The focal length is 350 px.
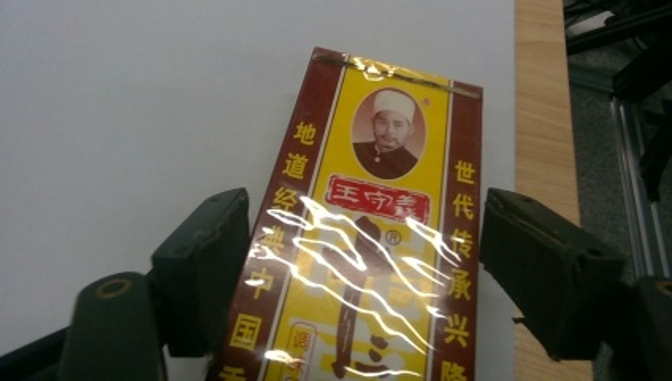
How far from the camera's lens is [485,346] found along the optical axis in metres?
0.11

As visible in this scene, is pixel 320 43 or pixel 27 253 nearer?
pixel 27 253

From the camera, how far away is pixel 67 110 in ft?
0.40

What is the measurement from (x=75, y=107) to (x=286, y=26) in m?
0.09

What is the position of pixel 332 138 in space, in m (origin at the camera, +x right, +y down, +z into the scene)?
(-0.001, -0.015, 0.100)

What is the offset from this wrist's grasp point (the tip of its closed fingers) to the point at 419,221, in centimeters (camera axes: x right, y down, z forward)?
(1.4, 0.2, -2.0)

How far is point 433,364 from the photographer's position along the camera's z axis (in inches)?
3.10

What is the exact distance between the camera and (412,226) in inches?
3.62

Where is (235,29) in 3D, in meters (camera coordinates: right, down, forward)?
(-0.043, -0.069, 0.146)

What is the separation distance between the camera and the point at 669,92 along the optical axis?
42.98 inches

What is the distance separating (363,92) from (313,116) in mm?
19

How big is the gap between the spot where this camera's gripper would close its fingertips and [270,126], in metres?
0.05

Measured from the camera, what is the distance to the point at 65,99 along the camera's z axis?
0.12 m

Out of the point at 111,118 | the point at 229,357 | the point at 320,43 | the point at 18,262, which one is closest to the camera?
the point at 229,357

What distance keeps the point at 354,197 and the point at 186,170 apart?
0.06 meters

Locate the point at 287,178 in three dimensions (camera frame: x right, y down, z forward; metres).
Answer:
(-0.013, -0.003, 0.094)

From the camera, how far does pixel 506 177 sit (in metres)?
0.13

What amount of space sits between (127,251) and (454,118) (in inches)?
4.28

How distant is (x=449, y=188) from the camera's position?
0.10m

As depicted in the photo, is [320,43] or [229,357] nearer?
[229,357]

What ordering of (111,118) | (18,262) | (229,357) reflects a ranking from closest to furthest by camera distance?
(229,357), (18,262), (111,118)

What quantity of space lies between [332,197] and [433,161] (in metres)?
0.03

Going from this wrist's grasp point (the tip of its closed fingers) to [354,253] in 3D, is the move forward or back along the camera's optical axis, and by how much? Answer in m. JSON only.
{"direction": "back", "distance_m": 0.025}

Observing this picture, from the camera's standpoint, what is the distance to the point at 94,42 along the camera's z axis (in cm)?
13.7

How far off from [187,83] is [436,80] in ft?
0.30

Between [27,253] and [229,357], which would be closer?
[229,357]

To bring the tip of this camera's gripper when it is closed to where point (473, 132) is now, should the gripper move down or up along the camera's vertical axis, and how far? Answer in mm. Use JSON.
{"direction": "up", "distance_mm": 24}
